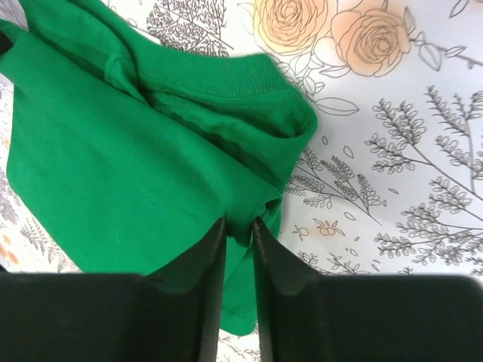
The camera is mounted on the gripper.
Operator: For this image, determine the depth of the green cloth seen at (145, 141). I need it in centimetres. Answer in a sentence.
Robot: It's roughly 16.9 cm from the lens.
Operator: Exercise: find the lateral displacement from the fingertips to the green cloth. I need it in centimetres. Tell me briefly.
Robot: Roughly 5.4 cm to the left.
